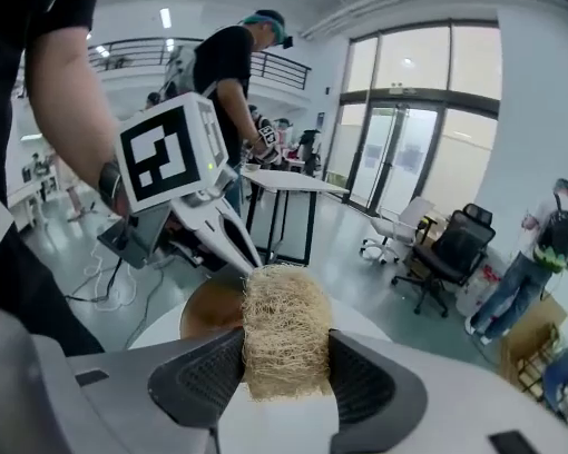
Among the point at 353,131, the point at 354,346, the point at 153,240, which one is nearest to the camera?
the point at 354,346

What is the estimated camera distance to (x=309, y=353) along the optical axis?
72 millimetres

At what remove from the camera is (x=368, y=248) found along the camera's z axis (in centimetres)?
206.0

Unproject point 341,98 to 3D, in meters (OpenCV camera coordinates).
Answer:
(1.375, -3.205, 3.541)

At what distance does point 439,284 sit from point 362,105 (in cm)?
377.6

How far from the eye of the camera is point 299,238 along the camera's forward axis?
203.4 cm

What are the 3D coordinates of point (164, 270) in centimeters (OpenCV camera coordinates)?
(-95.3, 32.8, 114.0)

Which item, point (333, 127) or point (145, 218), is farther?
point (333, 127)

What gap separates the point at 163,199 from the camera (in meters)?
0.097

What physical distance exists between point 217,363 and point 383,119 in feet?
13.370

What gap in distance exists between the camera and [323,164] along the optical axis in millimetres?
4179

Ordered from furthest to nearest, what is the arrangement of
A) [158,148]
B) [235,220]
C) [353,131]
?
[353,131]
[235,220]
[158,148]

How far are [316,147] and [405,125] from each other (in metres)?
1.971

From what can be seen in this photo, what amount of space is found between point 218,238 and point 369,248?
2276 mm

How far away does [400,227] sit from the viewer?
64.30 inches

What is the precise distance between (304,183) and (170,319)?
1.060 metres

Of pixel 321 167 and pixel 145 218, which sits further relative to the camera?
pixel 321 167

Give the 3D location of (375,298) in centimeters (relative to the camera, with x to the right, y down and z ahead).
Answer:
(80.5, 61.4, 126.6)

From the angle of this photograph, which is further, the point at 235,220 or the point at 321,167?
the point at 321,167

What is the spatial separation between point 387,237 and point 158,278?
2376 millimetres

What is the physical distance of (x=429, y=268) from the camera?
1.135 meters

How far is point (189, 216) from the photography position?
119 millimetres

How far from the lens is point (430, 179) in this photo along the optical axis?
2230mm
